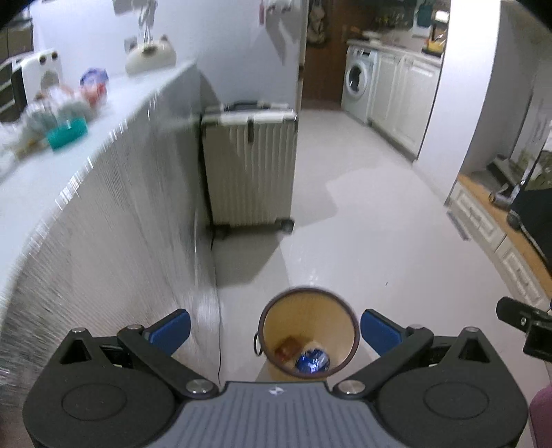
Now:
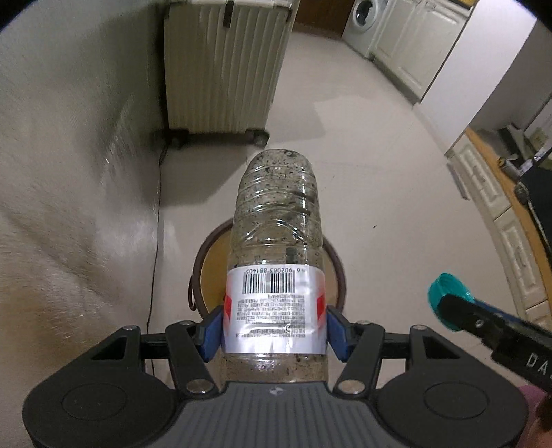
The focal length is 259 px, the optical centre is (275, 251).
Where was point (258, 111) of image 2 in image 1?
[283, 204]
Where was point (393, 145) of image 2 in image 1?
[397, 208]
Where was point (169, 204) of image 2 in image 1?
[224, 285]
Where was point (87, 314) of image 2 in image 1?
[195, 358]
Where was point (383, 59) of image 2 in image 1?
[379, 123]
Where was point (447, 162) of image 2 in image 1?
[447, 210]
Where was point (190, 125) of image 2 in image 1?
[231, 220]
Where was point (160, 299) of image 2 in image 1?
[225, 357]
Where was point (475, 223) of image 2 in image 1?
[479, 258]
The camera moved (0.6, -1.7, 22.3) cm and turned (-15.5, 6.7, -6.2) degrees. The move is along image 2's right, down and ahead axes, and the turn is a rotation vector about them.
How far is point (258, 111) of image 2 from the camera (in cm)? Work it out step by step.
Match in image 1: (283, 204)
Lens distortion: too large to triangulate
Depth ≈ 77.0 cm
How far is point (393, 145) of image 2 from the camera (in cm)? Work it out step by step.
Match in image 1: (397, 208)
Lens distortion: too large to triangulate
Depth ≈ 112.5 cm
